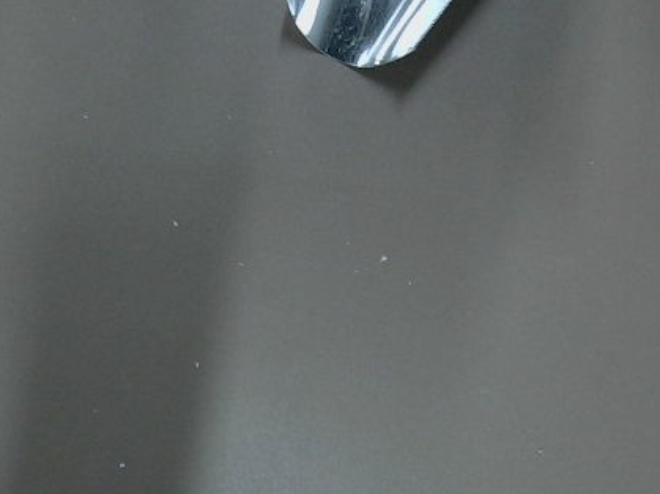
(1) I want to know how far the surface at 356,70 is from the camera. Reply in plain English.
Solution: 35.4 cm or so.
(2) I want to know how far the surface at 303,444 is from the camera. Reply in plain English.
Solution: 35.3 cm or so.
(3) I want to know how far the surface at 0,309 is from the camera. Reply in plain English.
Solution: 35.2 cm or so.
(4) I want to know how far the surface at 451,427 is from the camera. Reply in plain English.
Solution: 35.4 cm or so.
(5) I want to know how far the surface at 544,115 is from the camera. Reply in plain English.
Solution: 35.5 cm or so.
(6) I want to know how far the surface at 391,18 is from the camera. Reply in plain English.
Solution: 33.8 cm or so.
